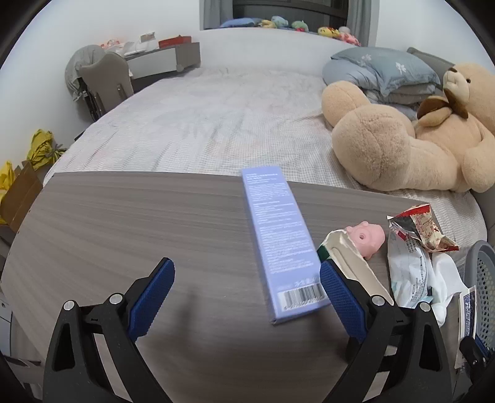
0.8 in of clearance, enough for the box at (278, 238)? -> No
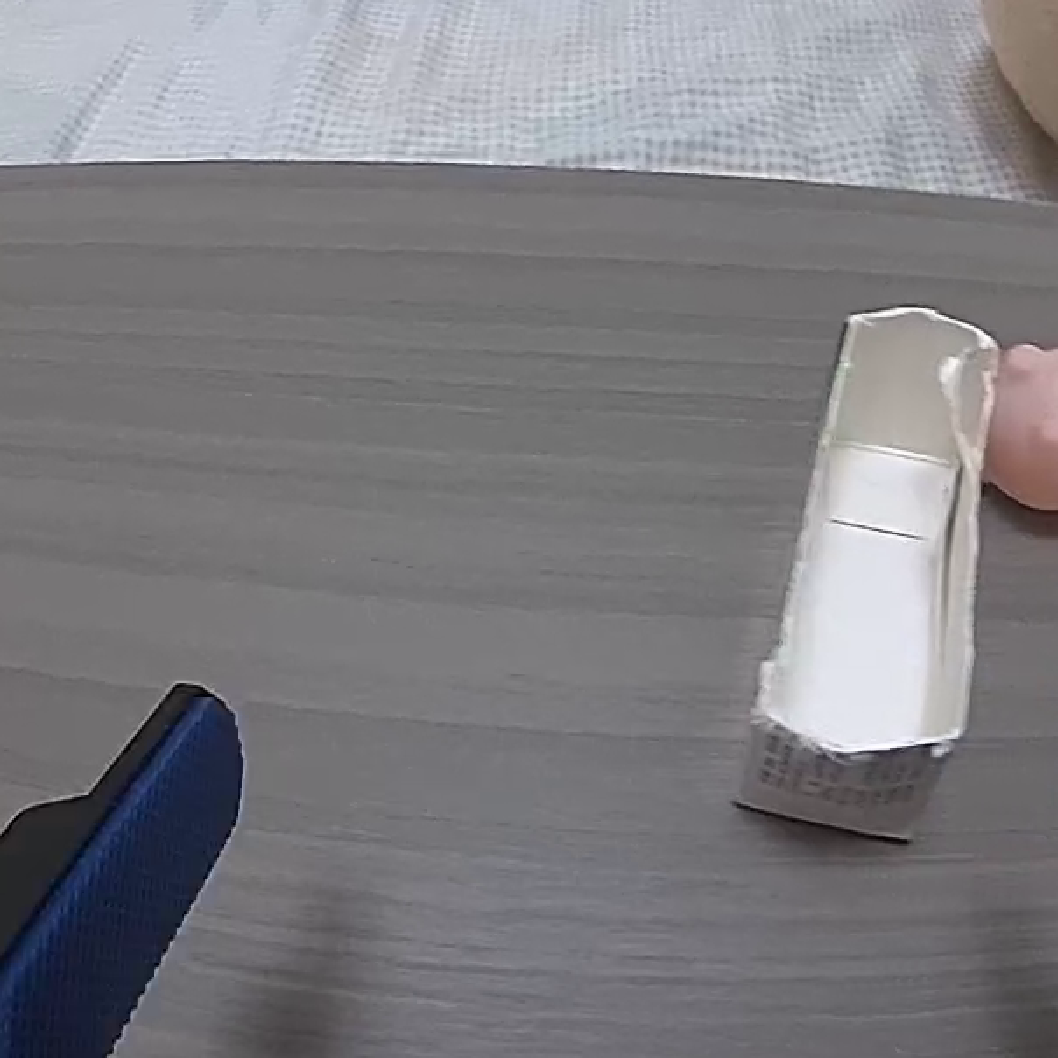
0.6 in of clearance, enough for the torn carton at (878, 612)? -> No
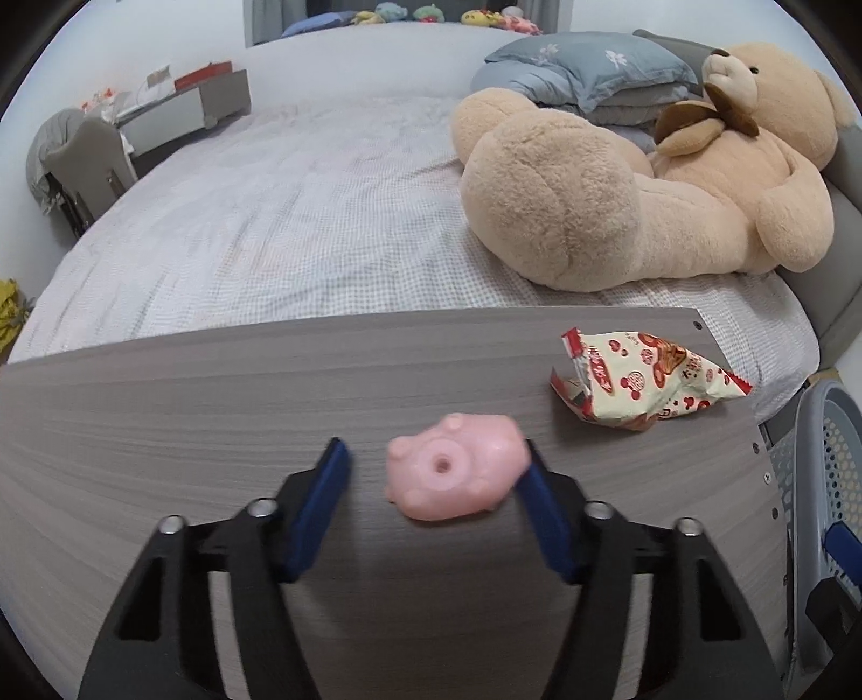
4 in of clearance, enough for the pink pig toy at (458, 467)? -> Yes
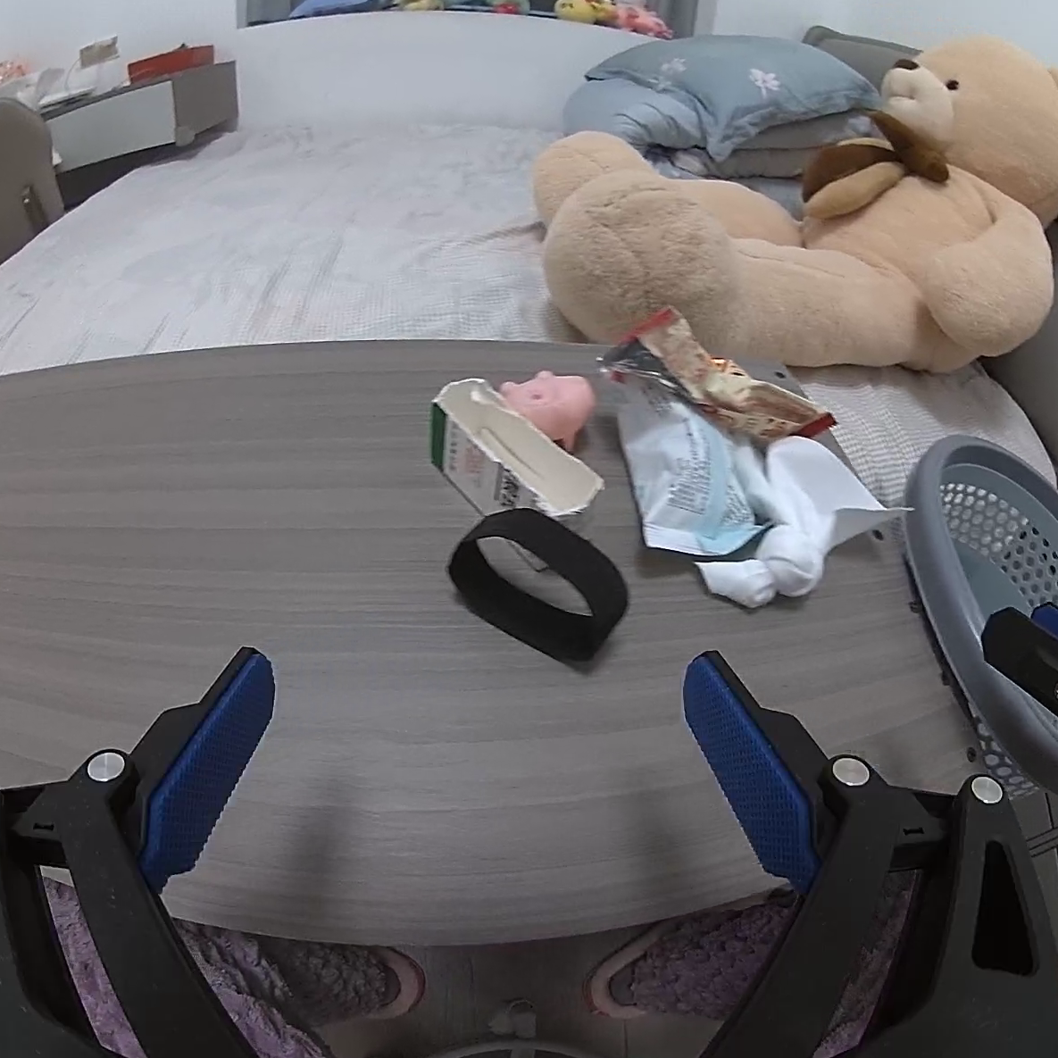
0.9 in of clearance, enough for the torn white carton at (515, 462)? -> No
